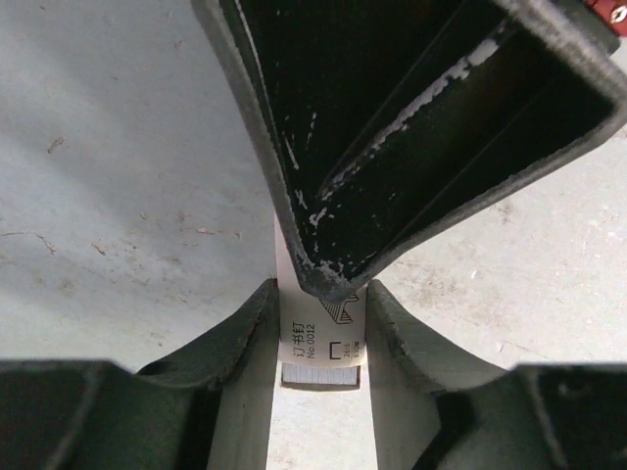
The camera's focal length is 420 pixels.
### So which is further, point (493, 24) or point (443, 312)? Use a full sentence.
Between point (493, 24) and point (443, 312), the more distant from the lens is point (443, 312).

### Point (573, 301) — depth? Round it. Use a full sentence.
Seen from the camera, point (573, 301) lies at a depth of 15 centimeters.

### In this image, is point (617, 288) over 30 centimeters away from the camera?
No.

### How much distance separates the camera from point (581, 147)? Round it. Use a full sentence.
The depth of point (581, 147) is 6 centimeters.

### What's the camera's distance to point (497, 331)? Round it. Use a full sentence.
Relative to the camera, point (497, 331) sits at a depth of 16 centimeters.

### How far away does point (476, 403) sit from the point where this was shot? Round it. Use a full sentence.
Point (476, 403) lies at roughly 4 centimeters from the camera.

